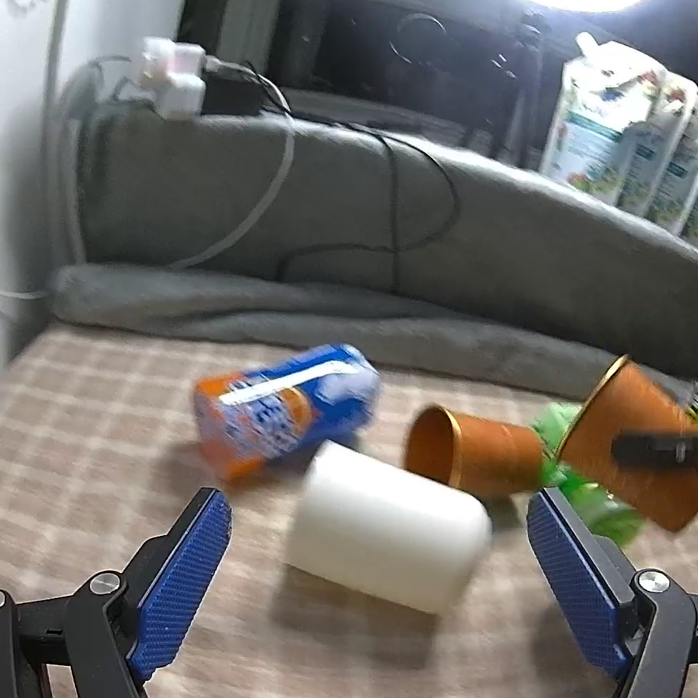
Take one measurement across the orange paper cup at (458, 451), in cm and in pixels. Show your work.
Real size ≈ 9.8 cm
Endpoints: (407, 439), (540, 471)
Size in pixels = sqrt((540 - 407)^2 + (471 - 439)^2) = 137 px
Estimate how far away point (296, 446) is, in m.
0.281
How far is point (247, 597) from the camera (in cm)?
21.2
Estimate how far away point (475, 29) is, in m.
0.854
